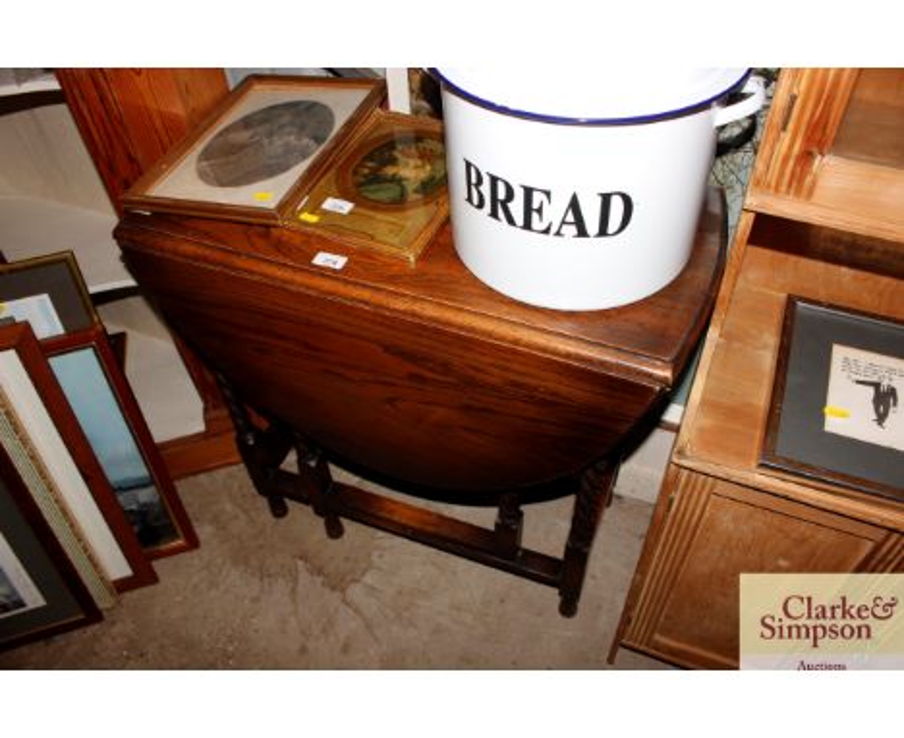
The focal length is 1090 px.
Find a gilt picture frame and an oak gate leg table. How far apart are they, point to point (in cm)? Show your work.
Gilt picture frame: pixel (257, 149), depth ~ 166.9 cm
Oak gate leg table: pixel (423, 377), depth ~ 154.2 cm
Gap across the image ~ 43.4 cm
Depth gap = 166.9 - 154.2 = 12.7 cm
Total distance = sqrt(gap across the image**2 + depth gap**2) = sqrt(43.4**2 + 12.7**2) = 45.2 cm
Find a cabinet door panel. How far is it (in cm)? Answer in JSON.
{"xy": [727, 553], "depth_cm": 162.1}
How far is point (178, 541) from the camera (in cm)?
215.2
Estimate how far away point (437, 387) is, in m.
1.545
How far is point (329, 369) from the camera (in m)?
1.612
